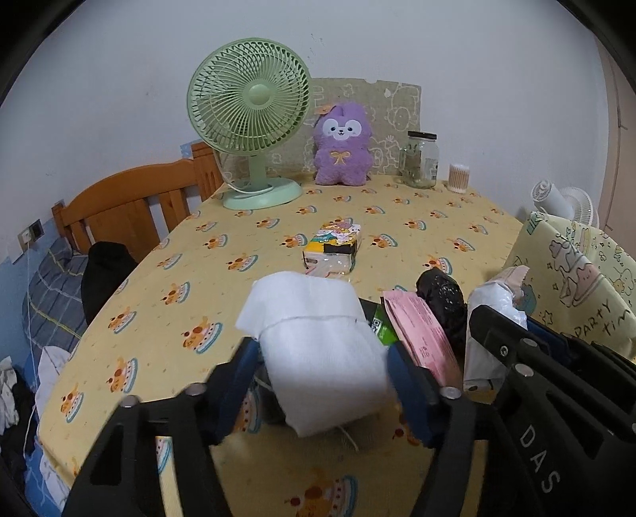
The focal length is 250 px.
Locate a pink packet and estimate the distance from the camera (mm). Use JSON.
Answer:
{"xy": [421, 329], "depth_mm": 151}

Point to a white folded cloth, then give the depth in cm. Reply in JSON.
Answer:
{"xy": [318, 350], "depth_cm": 11.0}

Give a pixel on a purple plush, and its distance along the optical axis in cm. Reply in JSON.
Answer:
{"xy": [342, 142], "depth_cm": 48.7}

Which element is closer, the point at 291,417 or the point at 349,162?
the point at 291,417

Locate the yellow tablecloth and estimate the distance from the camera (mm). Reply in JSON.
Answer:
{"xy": [238, 278], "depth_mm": 258}

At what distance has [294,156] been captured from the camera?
60.0cm

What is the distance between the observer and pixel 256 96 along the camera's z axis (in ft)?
0.935

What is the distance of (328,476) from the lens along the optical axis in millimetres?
103

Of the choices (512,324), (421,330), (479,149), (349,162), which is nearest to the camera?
(512,324)

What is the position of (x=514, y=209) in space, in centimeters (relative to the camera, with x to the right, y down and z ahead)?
(69.4, -24.5, 65.0)

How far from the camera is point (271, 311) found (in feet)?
0.391

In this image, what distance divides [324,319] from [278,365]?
0.114 ft

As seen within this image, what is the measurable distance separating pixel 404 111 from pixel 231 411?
0.707 m

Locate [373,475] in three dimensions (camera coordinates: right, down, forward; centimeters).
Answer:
(2.9, 10.9, 10.1)

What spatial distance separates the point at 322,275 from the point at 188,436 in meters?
0.184

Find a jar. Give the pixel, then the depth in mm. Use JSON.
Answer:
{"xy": [421, 159], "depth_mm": 487}

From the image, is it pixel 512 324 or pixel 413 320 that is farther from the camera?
pixel 413 320

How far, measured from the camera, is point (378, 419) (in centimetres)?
13.1

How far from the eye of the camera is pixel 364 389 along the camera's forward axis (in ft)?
0.348

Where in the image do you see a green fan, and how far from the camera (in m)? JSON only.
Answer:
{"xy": [250, 96], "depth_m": 0.281}

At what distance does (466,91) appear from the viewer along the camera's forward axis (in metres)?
0.447

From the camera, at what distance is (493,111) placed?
467 mm

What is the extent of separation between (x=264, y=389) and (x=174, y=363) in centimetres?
9.9
